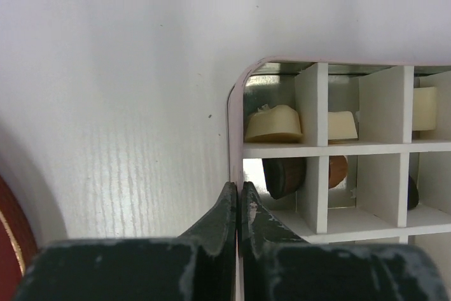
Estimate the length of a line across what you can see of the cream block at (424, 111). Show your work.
Real span ~ 2.6 cm
Endpoints: (424, 88), (424, 130)
Span in the image = 130 - 88 = 42 px
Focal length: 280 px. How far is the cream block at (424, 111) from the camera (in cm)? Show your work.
Distance from the camera = focal length * real span / span in the image = 280 * 2.6 / 42 = 17.3 cm
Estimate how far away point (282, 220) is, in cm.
16.7
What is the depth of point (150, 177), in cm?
17.5
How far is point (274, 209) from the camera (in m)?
0.179
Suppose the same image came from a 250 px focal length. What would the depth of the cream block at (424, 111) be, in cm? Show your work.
Distance from the camera = focal length * real span / span in the image = 250 * 2.6 / 42 = 15.5 cm
